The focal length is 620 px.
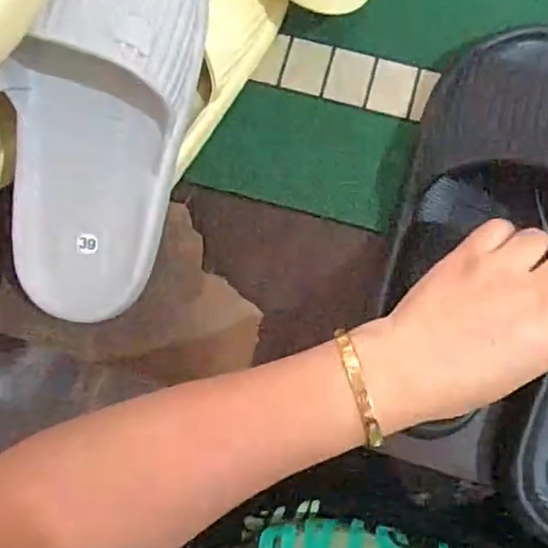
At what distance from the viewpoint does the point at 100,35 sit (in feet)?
1.03

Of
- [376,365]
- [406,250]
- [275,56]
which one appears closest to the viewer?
[376,365]

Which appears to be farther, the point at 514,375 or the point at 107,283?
the point at 107,283

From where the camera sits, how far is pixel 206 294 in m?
0.41

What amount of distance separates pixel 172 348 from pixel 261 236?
0.09 meters

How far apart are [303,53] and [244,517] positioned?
0.32 m

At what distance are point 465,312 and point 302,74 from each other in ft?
0.72

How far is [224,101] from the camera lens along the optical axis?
410mm

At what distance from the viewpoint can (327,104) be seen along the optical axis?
0.42 meters

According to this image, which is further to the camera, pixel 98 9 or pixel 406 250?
pixel 406 250

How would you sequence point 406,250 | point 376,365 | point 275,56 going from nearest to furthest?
1. point 376,365
2. point 406,250
3. point 275,56

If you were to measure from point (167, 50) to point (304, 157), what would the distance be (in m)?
0.12

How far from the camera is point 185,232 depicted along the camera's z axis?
0.42m

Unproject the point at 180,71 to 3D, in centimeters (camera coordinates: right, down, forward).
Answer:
(-5.3, -11.4, 34.5)

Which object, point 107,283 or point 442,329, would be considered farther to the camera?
point 107,283

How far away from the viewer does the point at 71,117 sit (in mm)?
366

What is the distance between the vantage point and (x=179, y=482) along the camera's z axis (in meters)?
0.28

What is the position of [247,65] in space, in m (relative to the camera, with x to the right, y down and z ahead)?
(-0.018, -0.143, 0.416)

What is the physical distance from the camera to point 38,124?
36.8 centimetres

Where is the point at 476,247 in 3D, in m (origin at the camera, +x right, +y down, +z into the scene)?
(0.109, -0.014, 0.327)

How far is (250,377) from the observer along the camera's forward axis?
0.979ft

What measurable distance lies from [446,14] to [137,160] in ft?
0.83

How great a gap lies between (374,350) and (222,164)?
0.18 meters
